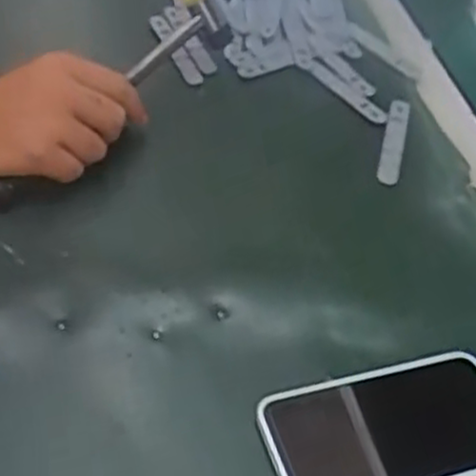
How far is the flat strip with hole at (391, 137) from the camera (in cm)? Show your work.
Opposite edges: (400, 100), (386, 185)
True span ≈ 6.8 cm
Span in pixels = √((400 − 386)² + (185 − 100)²) = 86 px
Focal length ≈ 760 px
Distance from the camera = focal length × true span ÷ span in pixels = 760 × 6.8 ÷ 86 = 60.1 cm
